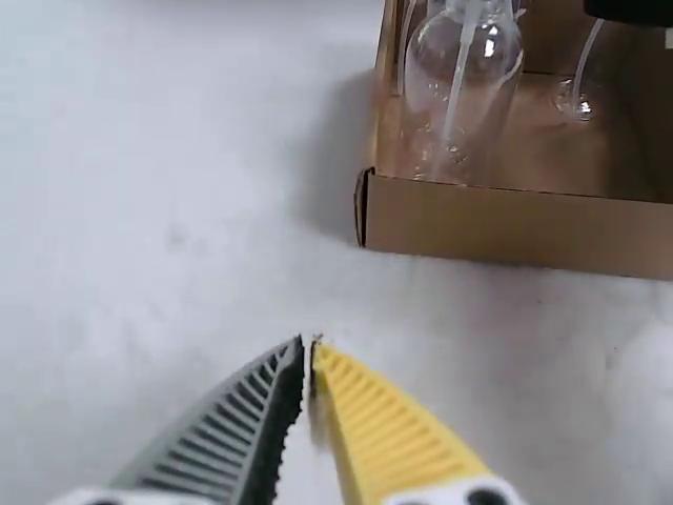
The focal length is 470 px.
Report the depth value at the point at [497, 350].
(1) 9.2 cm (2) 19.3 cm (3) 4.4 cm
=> 2
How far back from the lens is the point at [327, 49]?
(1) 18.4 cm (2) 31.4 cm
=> 2
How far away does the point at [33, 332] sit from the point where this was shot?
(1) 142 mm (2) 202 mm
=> 2
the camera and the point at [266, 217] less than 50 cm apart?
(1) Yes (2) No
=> 1
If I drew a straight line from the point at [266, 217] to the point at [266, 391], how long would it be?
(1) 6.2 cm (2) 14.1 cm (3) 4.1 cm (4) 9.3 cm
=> 2
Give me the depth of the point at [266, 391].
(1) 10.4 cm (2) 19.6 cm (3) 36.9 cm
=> 1
